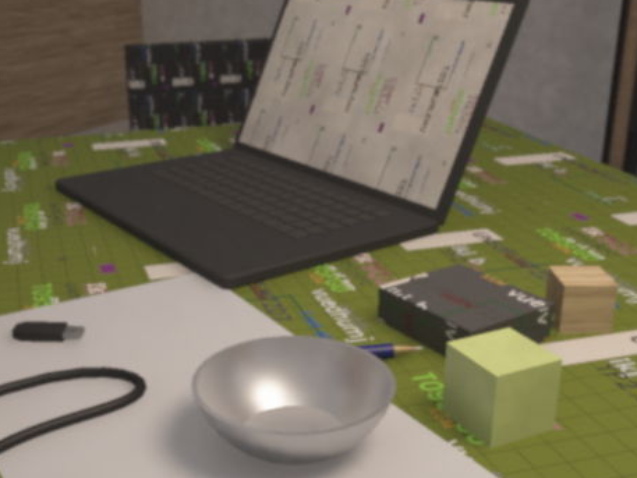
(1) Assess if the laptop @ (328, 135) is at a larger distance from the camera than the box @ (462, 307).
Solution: Yes.
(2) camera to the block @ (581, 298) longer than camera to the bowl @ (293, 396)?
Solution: Yes.
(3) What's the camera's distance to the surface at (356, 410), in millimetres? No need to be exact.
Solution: 495 mm.
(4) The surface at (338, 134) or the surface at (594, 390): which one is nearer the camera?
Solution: The surface at (594, 390).
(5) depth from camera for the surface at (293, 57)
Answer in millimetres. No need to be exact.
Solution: 1003 mm.
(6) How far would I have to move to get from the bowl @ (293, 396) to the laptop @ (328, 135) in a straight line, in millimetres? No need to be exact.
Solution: 462 mm.
